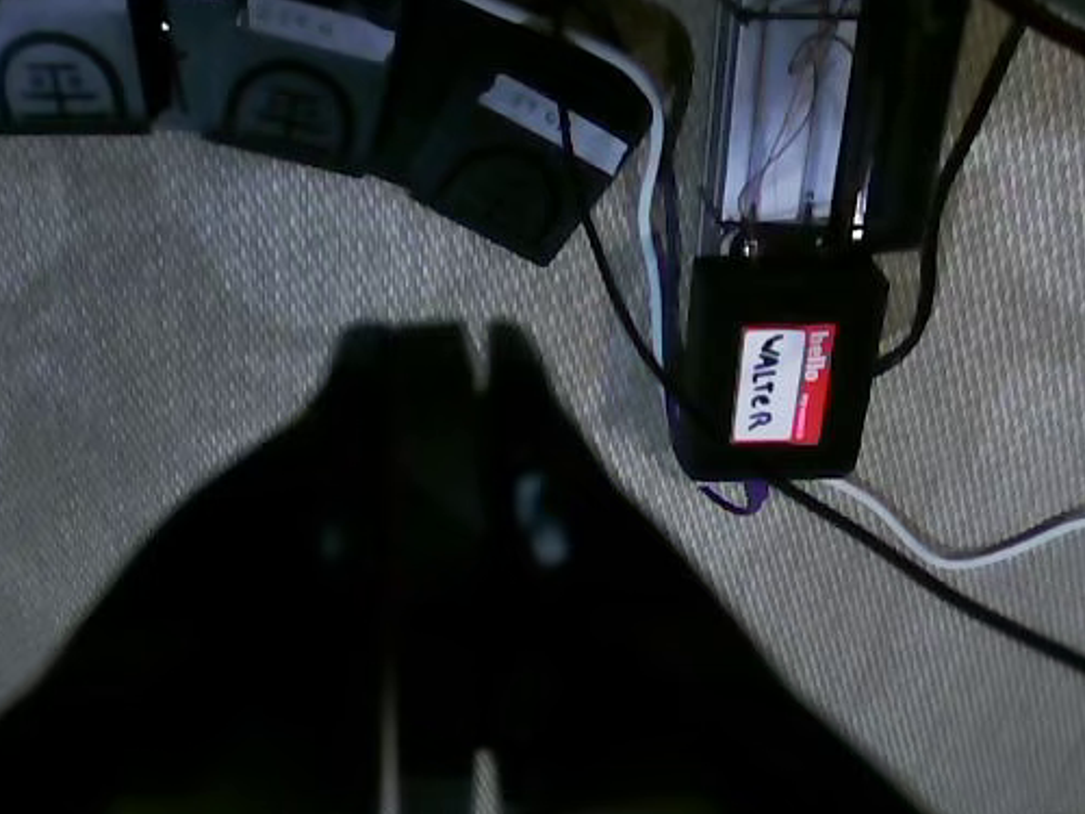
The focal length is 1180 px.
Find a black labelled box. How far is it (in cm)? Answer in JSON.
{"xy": [780, 385], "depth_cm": 62.3}
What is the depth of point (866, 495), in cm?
78.2
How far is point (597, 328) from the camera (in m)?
0.693
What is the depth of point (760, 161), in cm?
58.3
